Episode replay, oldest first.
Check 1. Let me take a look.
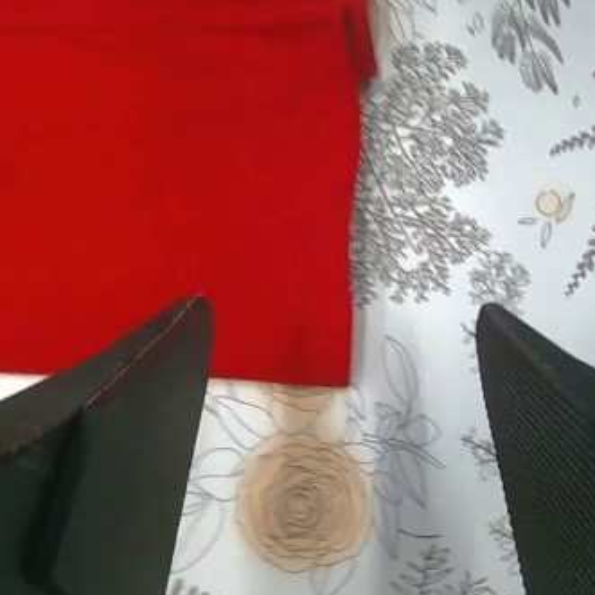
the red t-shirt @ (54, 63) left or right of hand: Left
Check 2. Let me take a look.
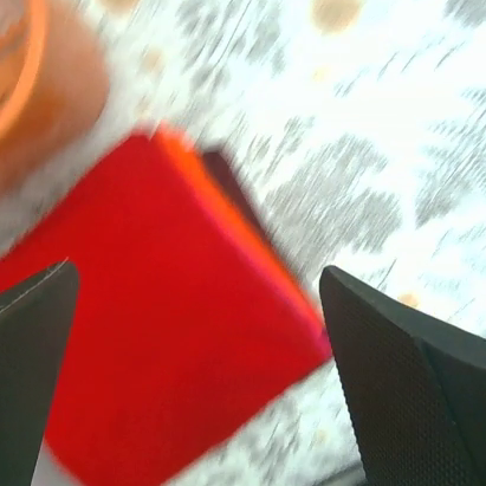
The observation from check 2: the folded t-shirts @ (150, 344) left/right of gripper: Left
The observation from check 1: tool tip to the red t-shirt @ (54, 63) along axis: 4.1 inches
